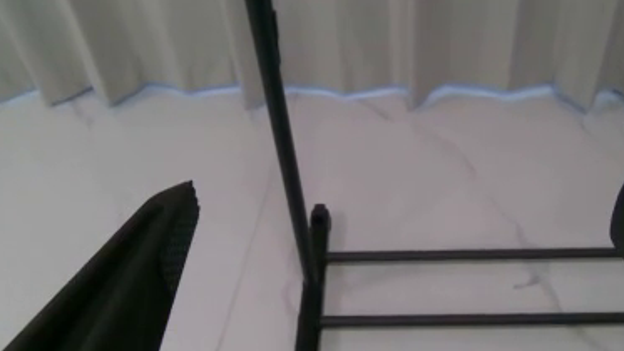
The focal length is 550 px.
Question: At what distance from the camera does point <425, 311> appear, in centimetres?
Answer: 90.7

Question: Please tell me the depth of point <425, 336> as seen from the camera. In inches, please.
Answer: 34.0

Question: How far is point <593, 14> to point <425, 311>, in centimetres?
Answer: 76.9

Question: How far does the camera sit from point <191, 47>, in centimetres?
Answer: 142.7

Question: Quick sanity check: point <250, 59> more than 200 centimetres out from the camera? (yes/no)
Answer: no

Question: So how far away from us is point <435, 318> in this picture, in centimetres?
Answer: 87.6

